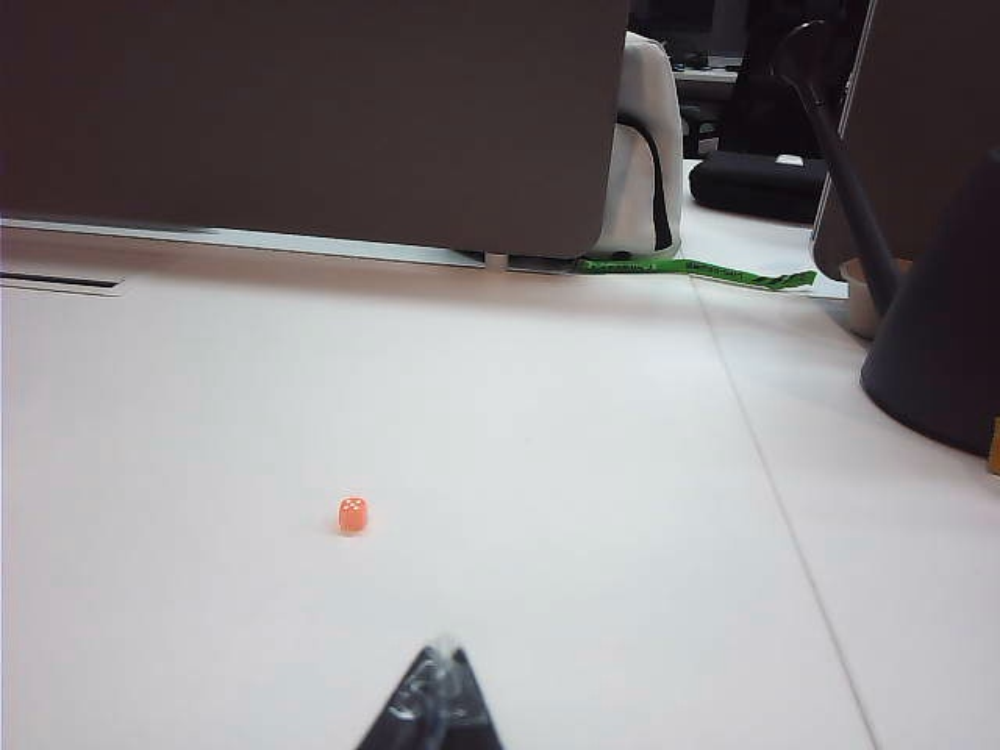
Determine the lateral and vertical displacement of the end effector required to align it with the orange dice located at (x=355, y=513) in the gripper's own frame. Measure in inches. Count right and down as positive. -2.8, 6.3
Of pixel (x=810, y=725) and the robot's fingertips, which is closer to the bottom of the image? pixel (x=810, y=725)
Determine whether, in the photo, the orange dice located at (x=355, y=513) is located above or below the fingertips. above
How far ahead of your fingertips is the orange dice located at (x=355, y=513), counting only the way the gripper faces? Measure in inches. 7.8
